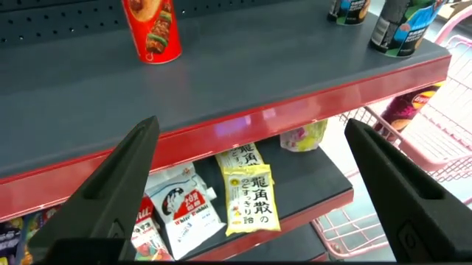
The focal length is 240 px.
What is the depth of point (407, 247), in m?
0.082
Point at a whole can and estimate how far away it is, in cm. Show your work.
Location: (150, 13)
Edge pixels: (132, 33), (176, 25)
Span in the image = sqrt((176 - 132)**2 + (33 - 25)**2) = 45 px
Actual span ~ 6.1 cm
Distance = focal length * actual span / span in the image = 240 * 6.1 / 45 = 32.5 cm
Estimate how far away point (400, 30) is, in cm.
33.0
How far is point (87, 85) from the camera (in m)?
0.318
